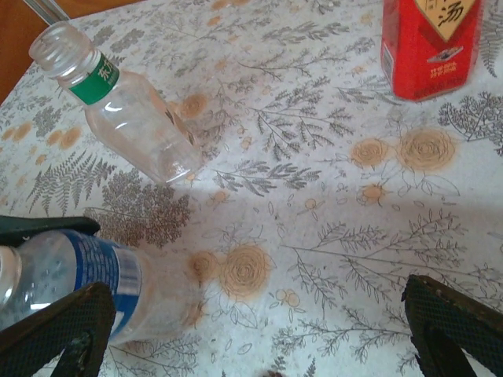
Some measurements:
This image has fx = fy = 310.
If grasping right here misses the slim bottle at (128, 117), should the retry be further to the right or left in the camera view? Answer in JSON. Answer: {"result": "left"}
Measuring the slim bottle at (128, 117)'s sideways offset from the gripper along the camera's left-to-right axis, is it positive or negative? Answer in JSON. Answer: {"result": "negative"}
